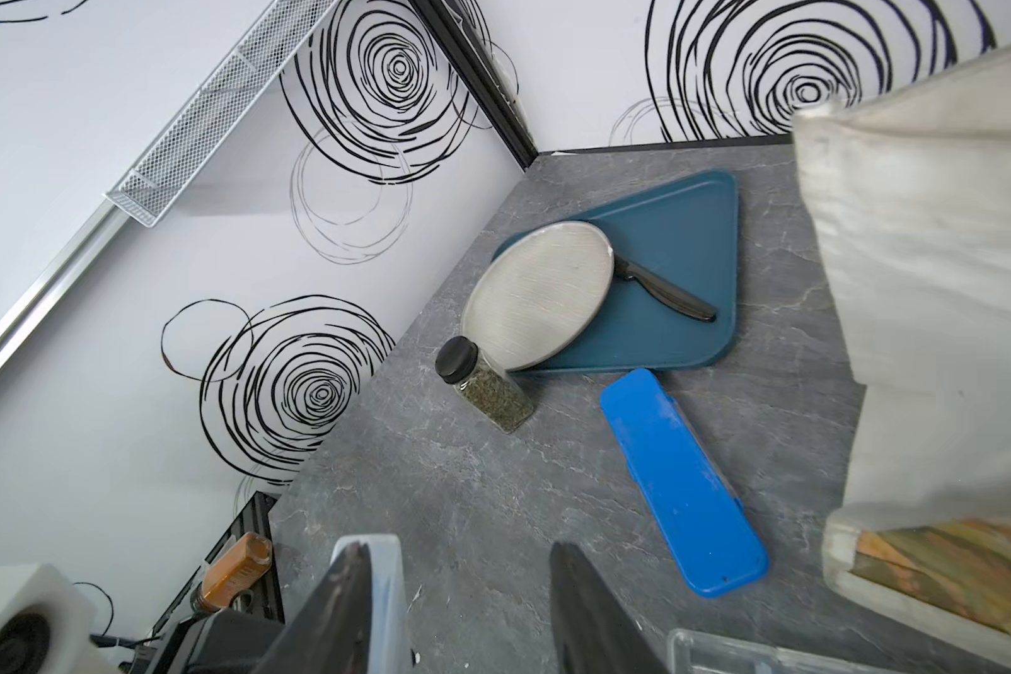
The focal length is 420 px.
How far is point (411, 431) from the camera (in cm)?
54.3
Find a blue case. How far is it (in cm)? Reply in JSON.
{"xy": [713, 541], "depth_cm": 26.4}
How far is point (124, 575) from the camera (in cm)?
64.3
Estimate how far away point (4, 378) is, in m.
0.52
